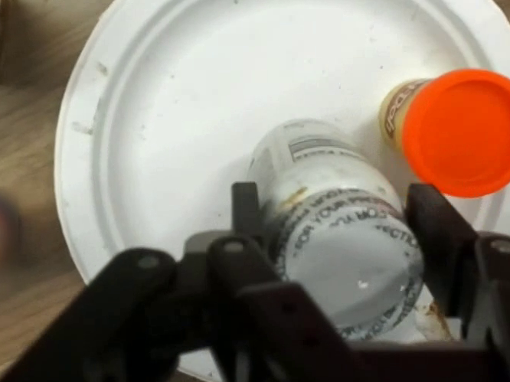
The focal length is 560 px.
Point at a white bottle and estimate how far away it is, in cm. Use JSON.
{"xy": [348, 251], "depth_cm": 14.2}
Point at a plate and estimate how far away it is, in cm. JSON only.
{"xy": [303, 8], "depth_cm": 25.3}
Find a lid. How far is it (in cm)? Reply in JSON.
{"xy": [470, 121], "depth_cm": 21.7}
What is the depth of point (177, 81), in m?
0.25
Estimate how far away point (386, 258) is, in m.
0.14
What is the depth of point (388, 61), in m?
0.26
